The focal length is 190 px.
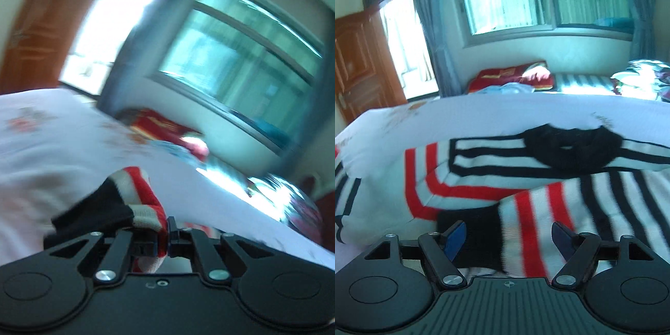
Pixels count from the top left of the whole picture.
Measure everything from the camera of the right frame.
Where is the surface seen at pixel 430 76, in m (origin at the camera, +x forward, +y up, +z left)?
(3.309, 1.806, 1.423)

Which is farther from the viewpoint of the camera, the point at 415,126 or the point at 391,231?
the point at 415,126

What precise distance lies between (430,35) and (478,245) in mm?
1985

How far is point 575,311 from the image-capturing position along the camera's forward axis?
0.127 ft

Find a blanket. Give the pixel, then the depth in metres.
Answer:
[510,75], 1.420 metres

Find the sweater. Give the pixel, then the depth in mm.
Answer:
[535, 186], 228 mm

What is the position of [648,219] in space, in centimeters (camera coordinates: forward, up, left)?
(15.4, -5.3, -15.5)

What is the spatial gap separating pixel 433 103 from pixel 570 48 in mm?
1508

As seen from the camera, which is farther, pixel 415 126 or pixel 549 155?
pixel 415 126

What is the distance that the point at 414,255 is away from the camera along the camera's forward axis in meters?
0.077

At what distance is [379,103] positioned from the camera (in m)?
1.989

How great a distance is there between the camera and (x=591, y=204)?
0.607 feet

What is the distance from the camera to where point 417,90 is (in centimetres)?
326.3

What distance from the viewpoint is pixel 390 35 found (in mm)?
2825

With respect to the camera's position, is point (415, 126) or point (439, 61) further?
point (439, 61)

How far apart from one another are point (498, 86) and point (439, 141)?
673mm

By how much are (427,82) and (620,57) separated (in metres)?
3.293

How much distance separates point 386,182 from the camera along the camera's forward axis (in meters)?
0.291

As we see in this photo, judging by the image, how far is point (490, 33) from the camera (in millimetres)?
1526
